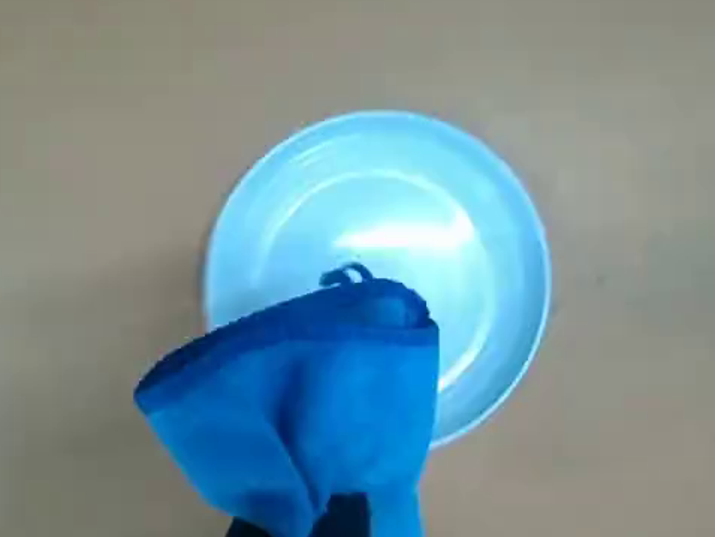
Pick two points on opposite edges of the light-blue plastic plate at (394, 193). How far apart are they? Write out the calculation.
Real size ≈ 19.4 cm
Edge pixels: (241, 180), (541, 336)
Size in the image = √((541 - 241)² + (336 - 180)²) = 338 px
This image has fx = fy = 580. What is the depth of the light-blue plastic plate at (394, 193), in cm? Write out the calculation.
Depth = focal length · real size / size in the image = 580 · 19.4 / 338 = 33.3 cm
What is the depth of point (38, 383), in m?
0.356
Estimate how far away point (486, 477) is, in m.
0.379
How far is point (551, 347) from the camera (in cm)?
36.8
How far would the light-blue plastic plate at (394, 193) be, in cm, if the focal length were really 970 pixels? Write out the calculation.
Depth = focal length · real size / size in the image = 970 · 19.4 / 338 = 55.7 cm
